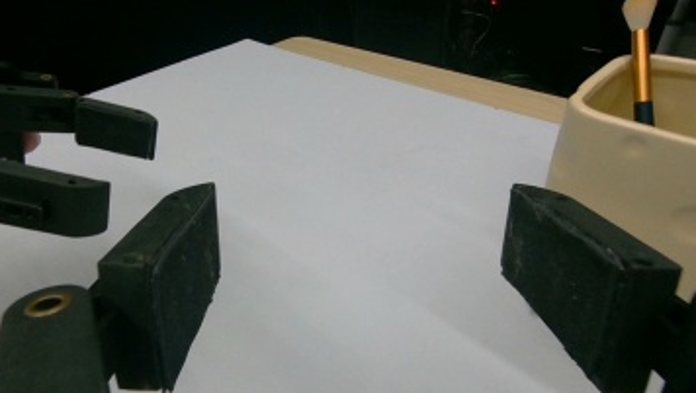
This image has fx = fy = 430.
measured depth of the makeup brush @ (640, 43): 0.210 metres
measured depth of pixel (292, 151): 0.373 metres
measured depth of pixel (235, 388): 0.204 metres
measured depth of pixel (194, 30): 1.333 metres
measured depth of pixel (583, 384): 0.200 metres
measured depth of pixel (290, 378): 0.207 metres
